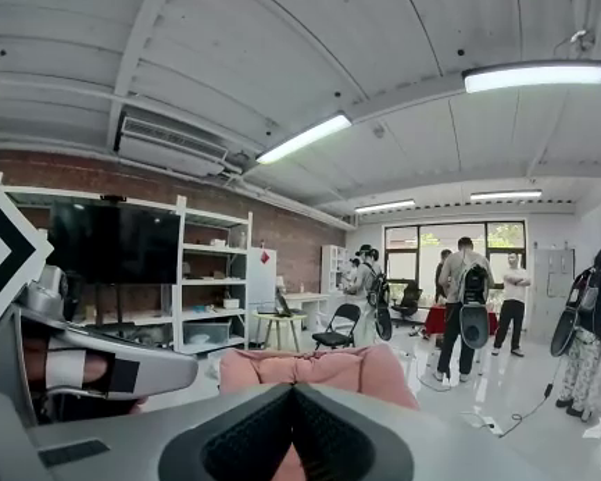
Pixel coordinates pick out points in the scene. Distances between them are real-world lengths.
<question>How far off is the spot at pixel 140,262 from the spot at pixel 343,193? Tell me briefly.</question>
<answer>They're about 357 cm apart.</answer>
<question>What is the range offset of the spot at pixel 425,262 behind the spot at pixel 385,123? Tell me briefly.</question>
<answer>Around 213 cm, I think.</answer>
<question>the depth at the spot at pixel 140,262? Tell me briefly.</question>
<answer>It's about 169 cm away.</answer>
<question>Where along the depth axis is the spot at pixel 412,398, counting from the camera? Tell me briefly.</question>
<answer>I'd estimate 51 cm.</answer>
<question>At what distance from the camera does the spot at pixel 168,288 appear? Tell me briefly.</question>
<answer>It's roughly 244 cm from the lens.</answer>
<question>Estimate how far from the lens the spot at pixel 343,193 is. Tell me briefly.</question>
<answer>Close to 416 cm.</answer>
